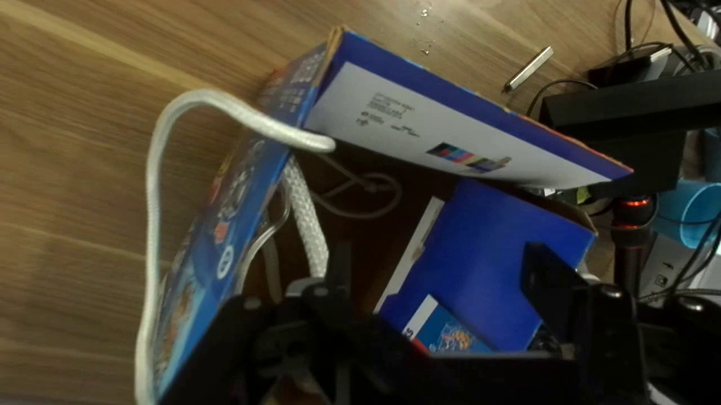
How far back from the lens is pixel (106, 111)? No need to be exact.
Around 33 centimeters.
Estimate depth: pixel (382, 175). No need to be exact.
Around 42 centimeters.
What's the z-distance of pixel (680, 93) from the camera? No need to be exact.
Around 39 centimeters.
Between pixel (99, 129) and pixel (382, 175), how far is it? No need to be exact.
Around 25 centimeters.
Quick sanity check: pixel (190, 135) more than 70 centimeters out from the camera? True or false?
False.
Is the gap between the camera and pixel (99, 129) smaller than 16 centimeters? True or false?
False.
